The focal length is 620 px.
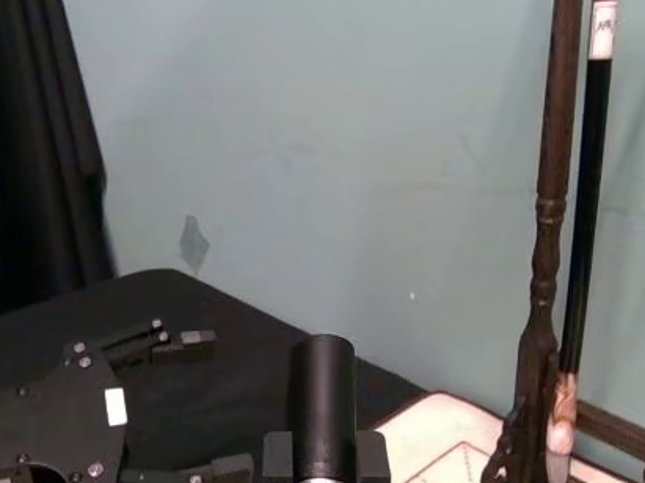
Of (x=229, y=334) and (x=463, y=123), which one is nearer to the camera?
(x=463, y=123)

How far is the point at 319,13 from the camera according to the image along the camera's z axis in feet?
1.625

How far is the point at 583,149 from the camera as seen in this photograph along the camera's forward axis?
24.4 cm

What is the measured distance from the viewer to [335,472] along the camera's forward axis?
0.152 metres

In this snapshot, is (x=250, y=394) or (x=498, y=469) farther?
(x=250, y=394)

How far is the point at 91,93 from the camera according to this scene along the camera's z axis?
0.820 meters

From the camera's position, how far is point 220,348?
0.585 m

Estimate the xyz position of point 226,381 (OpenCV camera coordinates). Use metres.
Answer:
(-0.083, 0.121, 0.527)

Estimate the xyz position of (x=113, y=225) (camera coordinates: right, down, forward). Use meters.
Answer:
(-0.304, -0.024, 0.887)

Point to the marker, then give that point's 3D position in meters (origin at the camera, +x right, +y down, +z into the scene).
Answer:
[324, 406], at (0.000, 0.043, 0.161)

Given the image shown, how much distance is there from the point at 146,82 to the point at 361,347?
0.399 metres

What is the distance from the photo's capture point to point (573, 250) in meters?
0.260

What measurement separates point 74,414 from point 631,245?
0.313 meters

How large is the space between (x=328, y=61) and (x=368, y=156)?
0.273 feet

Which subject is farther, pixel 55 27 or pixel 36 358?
pixel 55 27

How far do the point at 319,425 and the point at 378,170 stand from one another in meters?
0.353

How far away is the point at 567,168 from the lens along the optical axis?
271 mm

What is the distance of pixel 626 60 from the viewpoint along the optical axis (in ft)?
1.110
